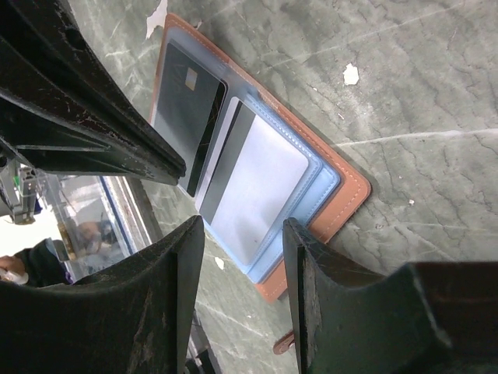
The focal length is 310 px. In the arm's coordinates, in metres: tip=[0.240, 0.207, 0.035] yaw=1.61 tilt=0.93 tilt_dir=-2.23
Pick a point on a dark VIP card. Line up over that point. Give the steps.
Dark VIP card: at (191, 97)
Going straight down, the gripper lands at: (269, 210)
Error right in the image ≈ -0.064 m
Error up in the image ≈ 0.054 m
Image right, in the arm's axes = (cos(yaw), sin(yaw)) = (cos(1.61), sin(1.61)) = (-0.039, 0.999)
Image up, in the arm's axes = (-sin(yaw), cos(yaw)) = (-0.999, -0.039)
Move = error right * image right + error up * image up = -0.064 * (-0.039, 0.999) + 0.054 * (-0.999, -0.039) = (-0.051, -0.066) m
Target = tip + move = (0.240, 0.207) + (-0.051, -0.066) = (0.189, 0.141) m
Distance to move = sqrt((-0.051)^2 + (-0.066)^2) = 0.083 m
Lined up before moving (within 0.02 m)? 0.083 >= 0.02, so no
